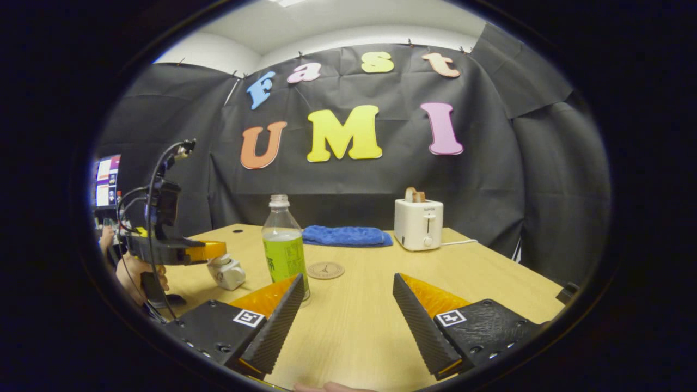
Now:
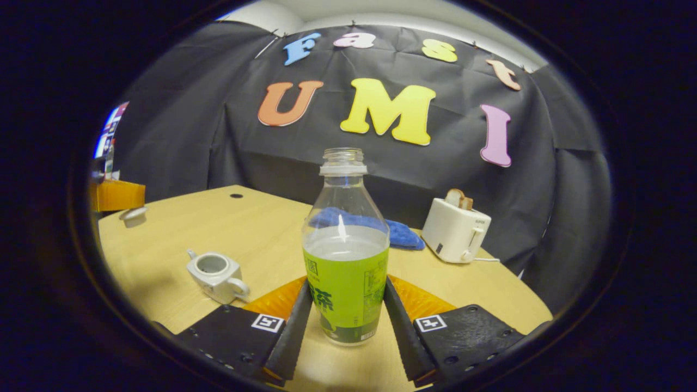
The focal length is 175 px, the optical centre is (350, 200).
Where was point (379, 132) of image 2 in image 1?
[338, 156]
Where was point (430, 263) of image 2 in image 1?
[400, 255]
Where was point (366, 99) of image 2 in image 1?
[322, 130]
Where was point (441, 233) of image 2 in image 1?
[401, 227]
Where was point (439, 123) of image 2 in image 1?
[386, 134]
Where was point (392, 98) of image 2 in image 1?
[342, 123]
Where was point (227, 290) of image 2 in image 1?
[232, 278]
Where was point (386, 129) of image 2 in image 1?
[344, 152]
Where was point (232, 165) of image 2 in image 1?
[230, 207]
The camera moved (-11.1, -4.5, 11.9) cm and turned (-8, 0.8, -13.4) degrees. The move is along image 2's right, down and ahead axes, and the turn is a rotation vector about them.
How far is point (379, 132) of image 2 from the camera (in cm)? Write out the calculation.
Match in image 1: (338, 156)
Lens distortion: too large to triangulate
Estimated depth ≈ 62.9 cm
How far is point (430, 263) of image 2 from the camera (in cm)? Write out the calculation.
Match in image 1: (400, 255)
Lens distortion: too large to triangulate
Estimated depth ≈ 38.9 cm
